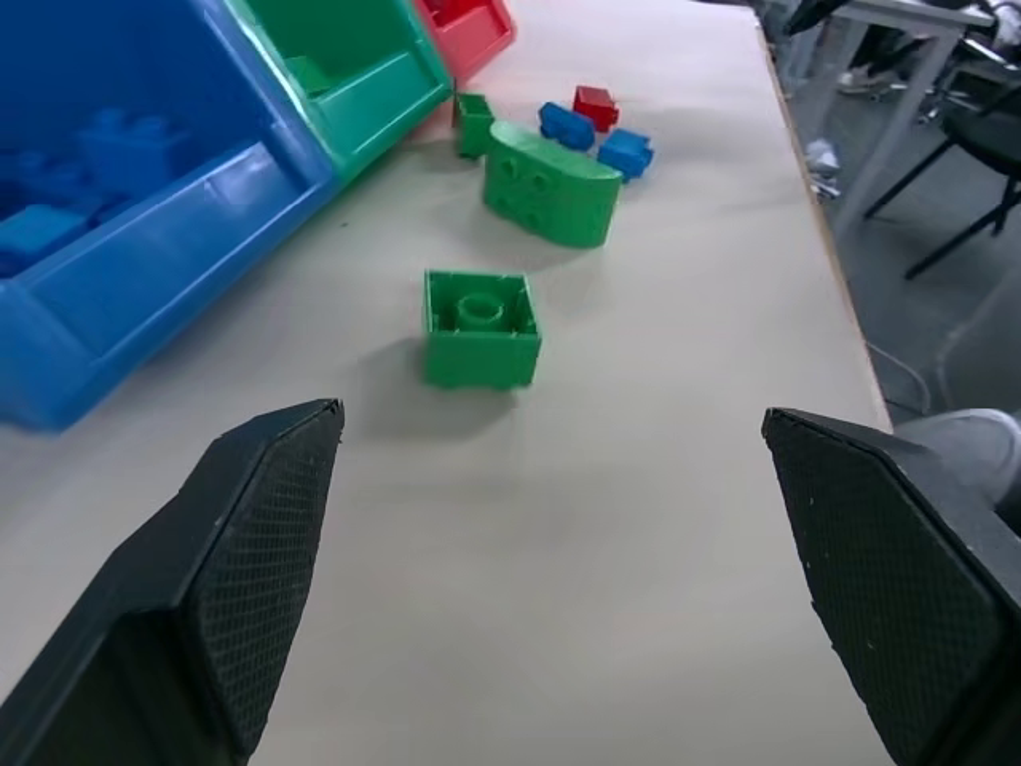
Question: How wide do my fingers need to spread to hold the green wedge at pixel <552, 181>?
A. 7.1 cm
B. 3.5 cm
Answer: B.

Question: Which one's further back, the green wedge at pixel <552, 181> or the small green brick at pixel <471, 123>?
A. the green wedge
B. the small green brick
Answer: B.

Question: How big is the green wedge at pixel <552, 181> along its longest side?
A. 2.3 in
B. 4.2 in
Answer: A.

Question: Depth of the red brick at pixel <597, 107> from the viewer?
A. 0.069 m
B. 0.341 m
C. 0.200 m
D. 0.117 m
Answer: B.

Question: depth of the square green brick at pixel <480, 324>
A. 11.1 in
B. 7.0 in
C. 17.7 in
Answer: B.

